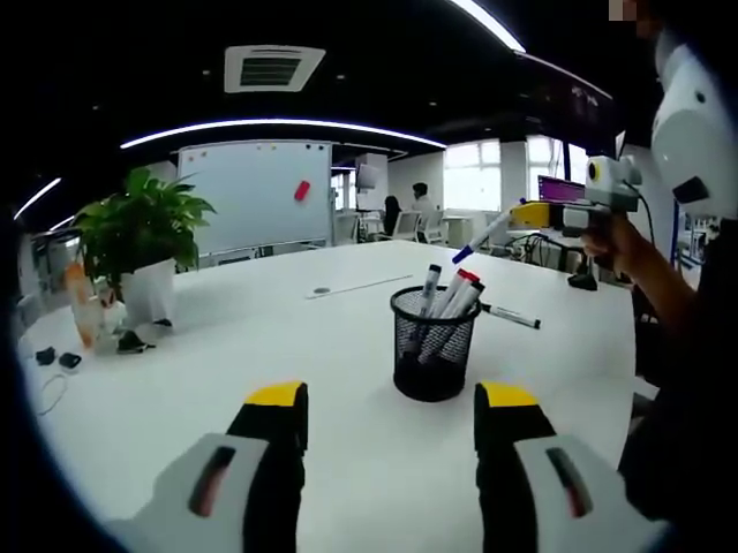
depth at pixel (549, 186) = 816 millimetres
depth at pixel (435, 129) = 4537 millimetres
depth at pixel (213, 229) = 1067 millimetres
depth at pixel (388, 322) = 421 millimetres
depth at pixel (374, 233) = 3884 millimetres
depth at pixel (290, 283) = 629 millimetres
